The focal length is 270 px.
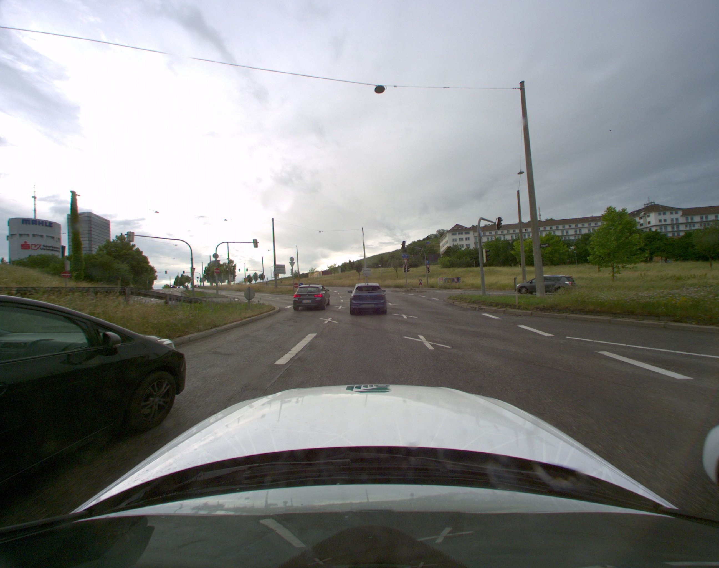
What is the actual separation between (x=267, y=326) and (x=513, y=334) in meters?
8.03

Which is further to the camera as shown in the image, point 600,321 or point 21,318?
point 600,321

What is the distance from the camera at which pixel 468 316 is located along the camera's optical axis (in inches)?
439

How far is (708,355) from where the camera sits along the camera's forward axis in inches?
207

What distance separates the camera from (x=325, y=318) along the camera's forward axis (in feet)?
38.2

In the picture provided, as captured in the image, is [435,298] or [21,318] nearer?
[21,318]

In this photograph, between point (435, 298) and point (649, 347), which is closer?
point (649, 347)

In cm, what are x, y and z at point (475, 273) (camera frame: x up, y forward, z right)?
(175, 5332, 2205)

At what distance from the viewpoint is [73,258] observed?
2856cm

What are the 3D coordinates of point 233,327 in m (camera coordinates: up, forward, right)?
(-1.60, 9.55, -4.64)

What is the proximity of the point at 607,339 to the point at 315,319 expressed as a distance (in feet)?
31.2

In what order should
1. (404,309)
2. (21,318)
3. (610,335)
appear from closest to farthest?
1. (21,318)
2. (610,335)
3. (404,309)

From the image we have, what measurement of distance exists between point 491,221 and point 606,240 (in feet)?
51.6

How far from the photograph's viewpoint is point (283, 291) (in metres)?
37.9

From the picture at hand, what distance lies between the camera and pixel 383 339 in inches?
286

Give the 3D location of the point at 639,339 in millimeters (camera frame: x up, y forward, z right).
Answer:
(-1370, 6598, 6743)

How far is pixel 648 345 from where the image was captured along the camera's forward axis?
6.02 m

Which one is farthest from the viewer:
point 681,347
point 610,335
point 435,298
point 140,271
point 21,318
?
point 140,271

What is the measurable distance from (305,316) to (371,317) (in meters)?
3.07

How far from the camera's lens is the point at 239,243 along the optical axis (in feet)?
99.7

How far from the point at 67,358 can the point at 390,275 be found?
229 ft

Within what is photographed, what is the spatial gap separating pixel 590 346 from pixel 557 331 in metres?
1.72

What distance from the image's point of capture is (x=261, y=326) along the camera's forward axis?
32.8ft
